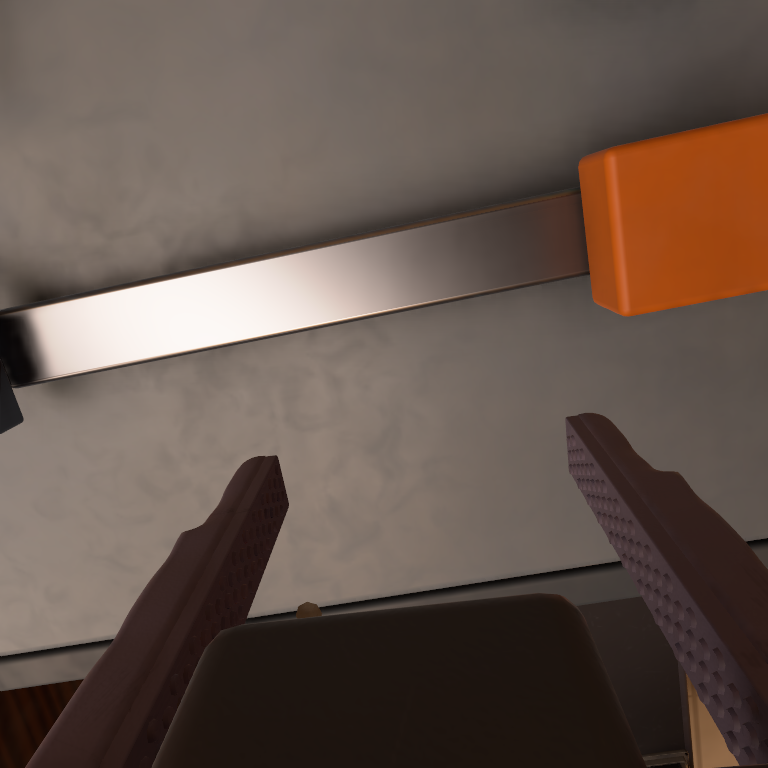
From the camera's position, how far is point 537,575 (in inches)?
16.98

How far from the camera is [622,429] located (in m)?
0.39

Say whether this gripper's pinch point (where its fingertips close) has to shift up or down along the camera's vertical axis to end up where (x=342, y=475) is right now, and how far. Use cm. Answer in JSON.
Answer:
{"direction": "down", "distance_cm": 4.2}

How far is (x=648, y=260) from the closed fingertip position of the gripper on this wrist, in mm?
178

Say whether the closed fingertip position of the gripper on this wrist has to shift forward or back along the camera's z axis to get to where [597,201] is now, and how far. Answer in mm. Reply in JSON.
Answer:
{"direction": "forward", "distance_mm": 122}

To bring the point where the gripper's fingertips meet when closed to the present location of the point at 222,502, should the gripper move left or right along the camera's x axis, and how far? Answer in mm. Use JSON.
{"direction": "left", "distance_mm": 51}

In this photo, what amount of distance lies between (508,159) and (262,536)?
0.29m

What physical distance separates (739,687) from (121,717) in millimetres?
85

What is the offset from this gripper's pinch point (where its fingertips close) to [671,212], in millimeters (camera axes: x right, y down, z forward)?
(122, -102, 104)

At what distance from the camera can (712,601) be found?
8.7 cm

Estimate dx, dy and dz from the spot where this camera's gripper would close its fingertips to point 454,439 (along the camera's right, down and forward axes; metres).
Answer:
(0.037, 0.016, 0.233)

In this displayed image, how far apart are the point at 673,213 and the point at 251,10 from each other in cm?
25.5

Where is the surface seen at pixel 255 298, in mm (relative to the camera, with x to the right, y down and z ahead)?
(-77, -51, 350)

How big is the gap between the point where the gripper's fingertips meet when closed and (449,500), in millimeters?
255

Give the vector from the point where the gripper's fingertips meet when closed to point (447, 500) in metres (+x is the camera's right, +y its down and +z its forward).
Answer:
(0.034, 0.060, 0.245)

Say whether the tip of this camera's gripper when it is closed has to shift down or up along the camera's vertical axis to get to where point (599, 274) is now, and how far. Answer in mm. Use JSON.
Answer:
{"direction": "up", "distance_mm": 80}

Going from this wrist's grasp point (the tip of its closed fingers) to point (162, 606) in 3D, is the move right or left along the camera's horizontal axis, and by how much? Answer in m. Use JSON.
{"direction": "left", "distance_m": 0.051}

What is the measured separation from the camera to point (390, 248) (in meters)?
0.34

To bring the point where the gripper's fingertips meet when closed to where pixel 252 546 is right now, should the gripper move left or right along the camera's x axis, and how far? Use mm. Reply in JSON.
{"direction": "left", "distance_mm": 42}

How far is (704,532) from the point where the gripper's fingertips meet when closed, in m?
0.08
